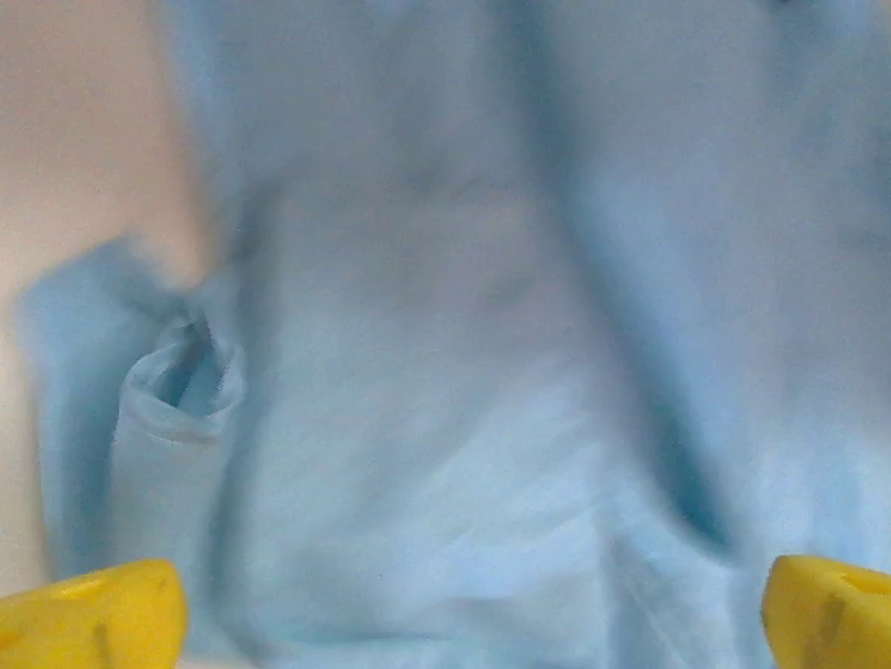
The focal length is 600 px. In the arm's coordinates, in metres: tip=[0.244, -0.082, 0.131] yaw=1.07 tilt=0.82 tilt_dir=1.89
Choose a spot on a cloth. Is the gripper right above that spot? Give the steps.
Cloth: pixel (565, 335)
Spot straight below the gripper: (258, 515)
Offset right in the picture ≈ 0.125 m
Offset up in the picture ≈ 0.066 m
Picture right, in the arm's axes = (cos(yaw), sin(yaw)) = (cos(1.07), sin(1.07)) = (0.480, 0.877)
Picture up, in the arm's axes = (-sin(yaw), cos(yaw)) = (-0.877, 0.480)
Move = offset right * picture right + offset up * picture up = 0.125 * (0.480, 0.877) + 0.066 * (-0.877, 0.480) = (0.002, 0.141) m
Target = tip + move = (0.244, -0.082) + (0.002, 0.141) = (0.246, 0.059) m
Length of the move = sqrt(0.002^2 + 0.141^2) = 0.141 m
Lined up (within 0.02 m)? 0.141 >= 0.02, so no
